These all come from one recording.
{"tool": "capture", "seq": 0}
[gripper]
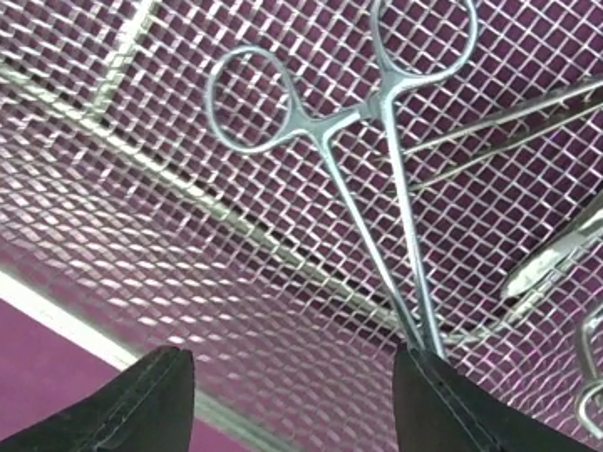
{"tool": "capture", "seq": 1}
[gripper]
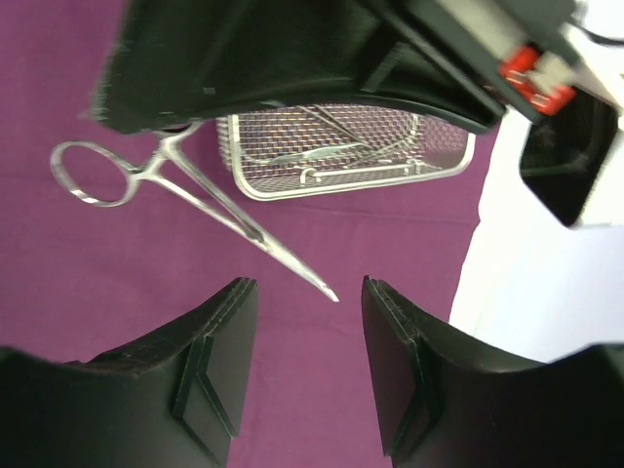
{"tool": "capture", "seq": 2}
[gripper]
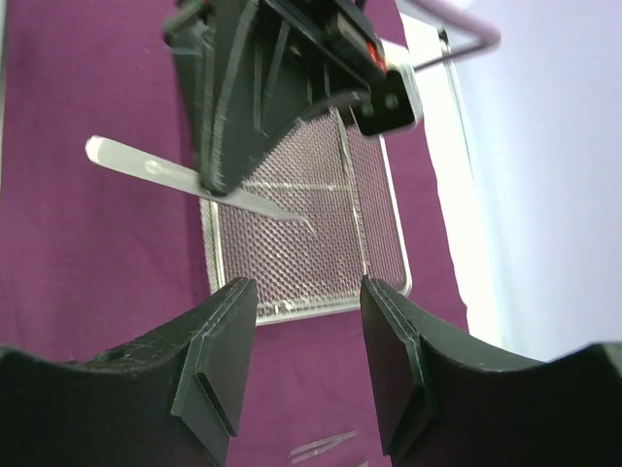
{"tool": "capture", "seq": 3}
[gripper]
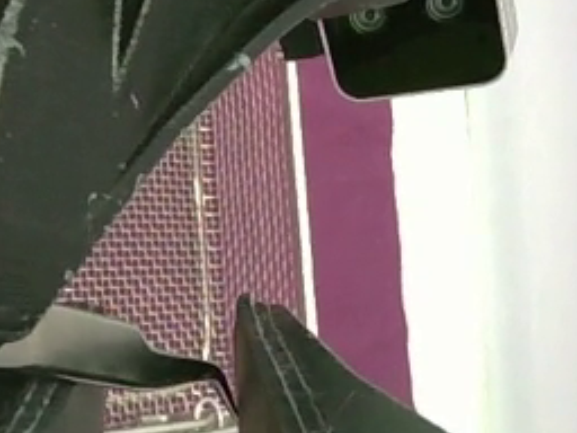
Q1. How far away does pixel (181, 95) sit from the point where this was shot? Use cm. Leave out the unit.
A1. 11.5

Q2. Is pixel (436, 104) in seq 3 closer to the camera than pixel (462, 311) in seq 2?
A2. no

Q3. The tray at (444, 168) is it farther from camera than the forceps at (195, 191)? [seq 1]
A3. yes

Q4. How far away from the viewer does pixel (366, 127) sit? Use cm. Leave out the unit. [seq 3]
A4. 64.7

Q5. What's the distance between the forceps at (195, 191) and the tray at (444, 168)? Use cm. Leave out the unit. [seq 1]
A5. 24.3

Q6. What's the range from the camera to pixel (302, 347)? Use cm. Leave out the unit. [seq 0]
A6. 21.5

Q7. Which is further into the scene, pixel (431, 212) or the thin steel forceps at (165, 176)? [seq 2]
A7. pixel (431, 212)

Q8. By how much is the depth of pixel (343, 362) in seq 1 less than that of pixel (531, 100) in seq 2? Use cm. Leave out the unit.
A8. 19.1

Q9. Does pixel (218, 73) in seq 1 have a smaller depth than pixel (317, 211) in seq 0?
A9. yes

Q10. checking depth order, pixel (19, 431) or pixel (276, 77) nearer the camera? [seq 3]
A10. pixel (19, 431)

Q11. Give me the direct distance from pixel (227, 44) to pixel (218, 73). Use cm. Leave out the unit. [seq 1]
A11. 0.9

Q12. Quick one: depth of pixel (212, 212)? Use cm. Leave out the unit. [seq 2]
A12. 44.5

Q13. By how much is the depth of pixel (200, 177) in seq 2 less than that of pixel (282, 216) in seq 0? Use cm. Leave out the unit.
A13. 6.9

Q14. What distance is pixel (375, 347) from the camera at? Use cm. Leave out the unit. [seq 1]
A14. 12.1

